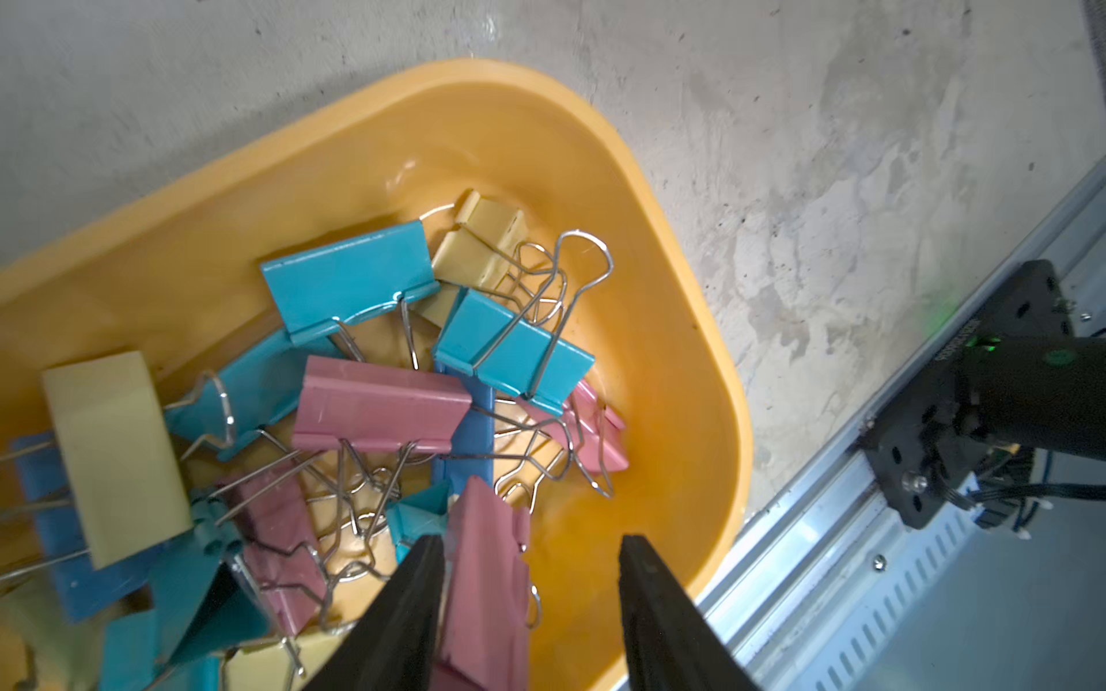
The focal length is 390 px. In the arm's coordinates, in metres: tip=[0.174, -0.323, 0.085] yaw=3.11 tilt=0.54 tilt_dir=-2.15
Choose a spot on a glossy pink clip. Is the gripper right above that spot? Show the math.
Glossy pink clip: at (593, 416)
Going straight down, the gripper lands at: (496, 481)
Offset right in the picture ≈ 0.046 m
Offset up in the picture ≈ 0.016 m
Picture right, in the arm's axes = (cos(yaw), sin(yaw)) = (cos(3.11), sin(3.11)) = (-1.000, 0.032)
Picture up, in the arm's axes = (-sin(yaw), cos(yaw)) = (-0.032, -1.000)
Move = offset right * picture right + offset up * picture up = 0.046 * (-1.000, 0.032) + 0.016 * (-0.032, -1.000) = (-0.047, -0.015) m
Goal = tip + move = (0.174, -0.323) + (-0.047, -0.015) = (0.127, -0.338) m
Length of the move = sqrt((-0.047)^2 + (-0.015)^2) = 0.049 m
Lined up (within 0.02 m)? 0.049 >= 0.02, so no
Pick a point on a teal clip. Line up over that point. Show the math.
Teal clip: at (343, 281)
Going straight down, the gripper lands at: (496, 481)
Offset right in the picture ≈ -0.050 m
Offset up in the picture ≈ 0.066 m
Picture right, in the arm's axes = (cos(yaw), sin(yaw)) = (cos(3.11), sin(3.11)) = (-1.000, 0.032)
Picture up, in the arm's axes = (-sin(yaw), cos(yaw)) = (-0.032, -1.000)
Move = offset right * picture right + offset up * picture up = -0.050 * (-1.000, 0.032) + 0.066 * (-0.032, -1.000) = (0.048, -0.068) m
Goal = tip + move = (0.174, -0.323) + (0.048, -0.068) = (0.222, -0.391) m
Length of the move = sqrt(0.048^2 + (-0.068)^2) = 0.083 m
Already lined up (within 0.02 m)? 0.083 >= 0.02, so no
